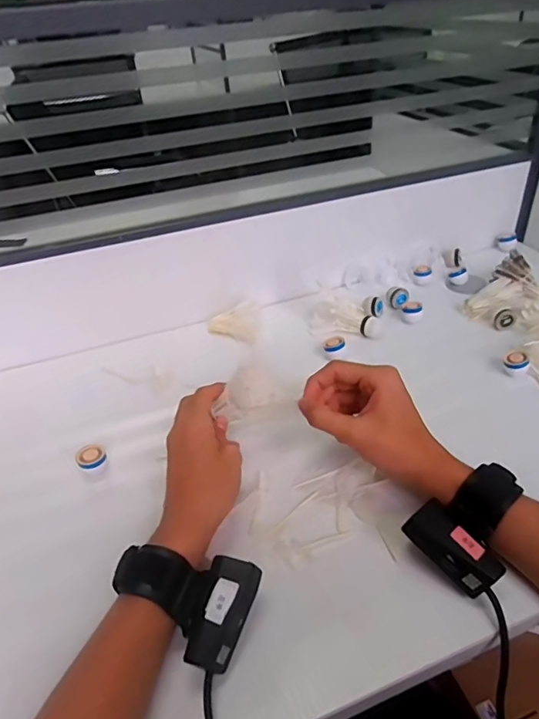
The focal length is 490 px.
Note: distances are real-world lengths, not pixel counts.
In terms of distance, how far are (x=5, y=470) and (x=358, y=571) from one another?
1.146 ft

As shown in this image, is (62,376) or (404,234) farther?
(404,234)

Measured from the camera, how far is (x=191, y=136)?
30.47 inches

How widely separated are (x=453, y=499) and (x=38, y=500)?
1.248ft

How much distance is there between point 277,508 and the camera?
42.7 centimetres

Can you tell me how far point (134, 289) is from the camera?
73.8 centimetres

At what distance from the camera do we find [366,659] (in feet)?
1.08

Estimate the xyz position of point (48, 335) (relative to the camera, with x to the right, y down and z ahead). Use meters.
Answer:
(-0.314, -0.032, 0.721)

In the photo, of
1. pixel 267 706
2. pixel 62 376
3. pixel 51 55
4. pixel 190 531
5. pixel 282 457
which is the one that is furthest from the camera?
pixel 51 55

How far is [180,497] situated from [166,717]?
0.14 metres

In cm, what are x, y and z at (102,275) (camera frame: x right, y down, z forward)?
(-23.8, -11.9, 72.2)

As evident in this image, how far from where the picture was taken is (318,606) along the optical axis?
35.2cm

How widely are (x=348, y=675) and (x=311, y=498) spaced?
0.14 metres

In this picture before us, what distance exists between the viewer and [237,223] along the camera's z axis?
70.8 cm

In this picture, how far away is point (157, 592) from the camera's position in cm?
31.7

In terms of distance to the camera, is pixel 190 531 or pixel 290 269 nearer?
pixel 190 531

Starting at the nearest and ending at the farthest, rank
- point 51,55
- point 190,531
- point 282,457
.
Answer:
1. point 190,531
2. point 282,457
3. point 51,55

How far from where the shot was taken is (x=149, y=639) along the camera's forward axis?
1.020 ft

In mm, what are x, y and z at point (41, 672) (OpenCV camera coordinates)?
(-195, 268, 411)

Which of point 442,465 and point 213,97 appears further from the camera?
point 213,97

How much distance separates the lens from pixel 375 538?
1.265ft

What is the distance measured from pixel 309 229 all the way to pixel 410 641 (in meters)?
0.56

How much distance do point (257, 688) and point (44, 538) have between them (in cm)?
25.6
